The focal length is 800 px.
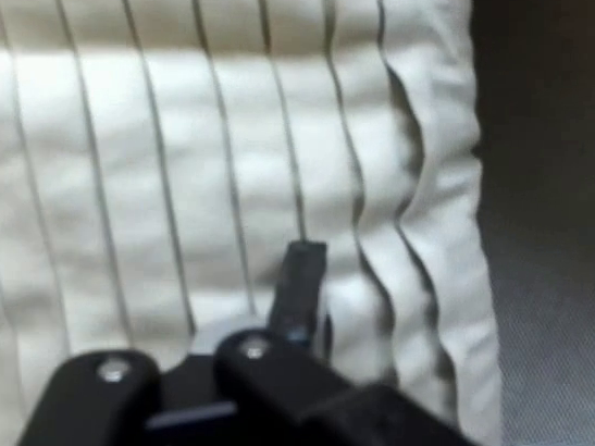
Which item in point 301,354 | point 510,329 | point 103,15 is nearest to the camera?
point 301,354

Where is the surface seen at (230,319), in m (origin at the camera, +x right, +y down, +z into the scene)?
(-0.013, 0.019, 0.161)

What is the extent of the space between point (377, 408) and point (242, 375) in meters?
0.02

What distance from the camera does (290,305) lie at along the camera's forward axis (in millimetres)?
131

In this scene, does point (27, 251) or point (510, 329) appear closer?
point (27, 251)

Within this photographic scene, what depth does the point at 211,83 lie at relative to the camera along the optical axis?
0.16m

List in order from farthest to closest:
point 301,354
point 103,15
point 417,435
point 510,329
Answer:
point 510,329
point 103,15
point 301,354
point 417,435

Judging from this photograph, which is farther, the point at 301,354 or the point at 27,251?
the point at 27,251

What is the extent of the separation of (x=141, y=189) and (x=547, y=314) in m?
0.19

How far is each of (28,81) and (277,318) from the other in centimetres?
6.9

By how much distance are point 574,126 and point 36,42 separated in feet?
0.70

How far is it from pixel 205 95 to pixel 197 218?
0.02 m

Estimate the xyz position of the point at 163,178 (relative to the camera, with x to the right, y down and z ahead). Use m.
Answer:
(-0.025, -0.009, 0.157)

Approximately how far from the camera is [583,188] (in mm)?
297

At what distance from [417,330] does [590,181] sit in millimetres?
161

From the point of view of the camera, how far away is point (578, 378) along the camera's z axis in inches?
11.29

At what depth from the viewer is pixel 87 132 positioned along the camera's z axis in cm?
15.5

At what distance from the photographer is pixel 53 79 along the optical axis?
0.15 meters

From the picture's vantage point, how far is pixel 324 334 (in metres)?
0.15

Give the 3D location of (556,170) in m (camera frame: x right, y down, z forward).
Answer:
(0.100, -0.020, 0.301)

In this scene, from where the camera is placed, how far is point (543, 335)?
0.958 ft

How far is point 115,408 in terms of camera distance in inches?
4.05

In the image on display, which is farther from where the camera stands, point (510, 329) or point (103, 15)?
point (510, 329)
